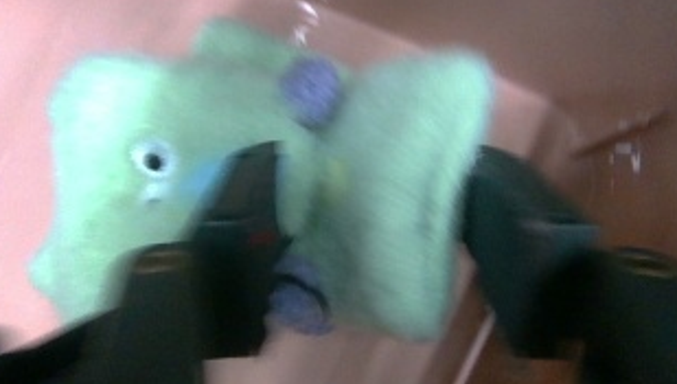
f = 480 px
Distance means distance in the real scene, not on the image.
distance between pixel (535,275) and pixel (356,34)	0.110 meters
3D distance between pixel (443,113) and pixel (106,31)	0.142 meters
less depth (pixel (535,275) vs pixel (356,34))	Pixel (535,275)
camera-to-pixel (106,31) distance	0.171 meters
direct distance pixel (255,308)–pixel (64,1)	0.162 meters
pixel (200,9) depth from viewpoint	0.166 meters
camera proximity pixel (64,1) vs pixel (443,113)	Pixel (443,113)
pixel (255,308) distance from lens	0.077 meters
